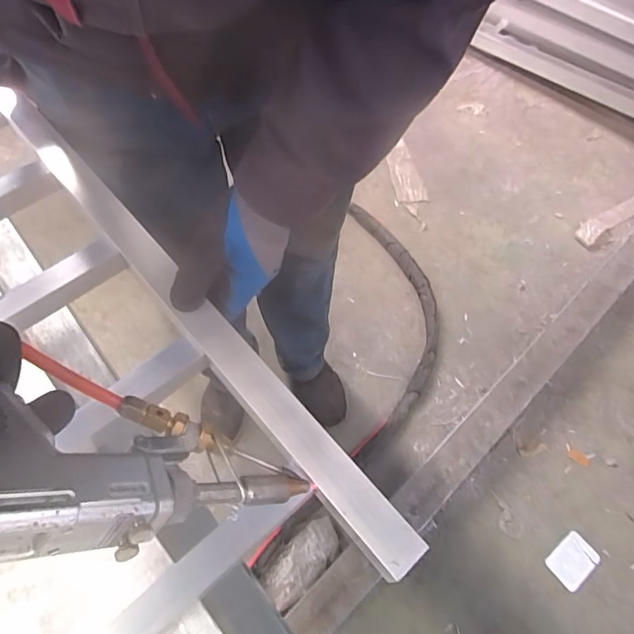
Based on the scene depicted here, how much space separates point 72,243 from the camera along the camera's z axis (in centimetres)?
138.3

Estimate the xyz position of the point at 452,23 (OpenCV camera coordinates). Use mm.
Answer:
(88, -192, 307)

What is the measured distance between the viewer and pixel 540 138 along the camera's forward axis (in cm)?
167.3

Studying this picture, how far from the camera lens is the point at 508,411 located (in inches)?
42.32

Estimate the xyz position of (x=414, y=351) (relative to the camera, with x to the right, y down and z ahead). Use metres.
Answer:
(0.251, 0.087, 1.224)

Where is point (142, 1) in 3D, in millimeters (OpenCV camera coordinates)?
(-87, -158, 237)

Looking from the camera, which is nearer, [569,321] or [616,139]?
[569,321]

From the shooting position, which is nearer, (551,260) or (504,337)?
(504,337)

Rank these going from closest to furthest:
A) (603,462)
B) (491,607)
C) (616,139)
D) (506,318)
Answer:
1. (491,607)
2. (603,462)
3. (506,318)
4. (616,139)

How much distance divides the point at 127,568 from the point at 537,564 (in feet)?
3.264

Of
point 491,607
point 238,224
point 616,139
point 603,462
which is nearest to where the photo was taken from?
point 238,224

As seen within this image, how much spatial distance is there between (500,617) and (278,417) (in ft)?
3.034

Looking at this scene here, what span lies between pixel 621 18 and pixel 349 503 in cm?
228.1

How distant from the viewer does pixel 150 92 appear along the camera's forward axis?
453 mm

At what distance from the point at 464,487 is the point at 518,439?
180mm

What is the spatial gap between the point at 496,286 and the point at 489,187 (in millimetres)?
396

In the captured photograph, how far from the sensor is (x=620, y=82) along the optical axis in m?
1.791

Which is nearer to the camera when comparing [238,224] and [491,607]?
[238,224]

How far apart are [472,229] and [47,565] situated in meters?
1.387

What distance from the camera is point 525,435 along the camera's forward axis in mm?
1143

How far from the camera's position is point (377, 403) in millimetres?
1153

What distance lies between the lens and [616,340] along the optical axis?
1.300 meters

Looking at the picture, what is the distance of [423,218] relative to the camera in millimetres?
1458
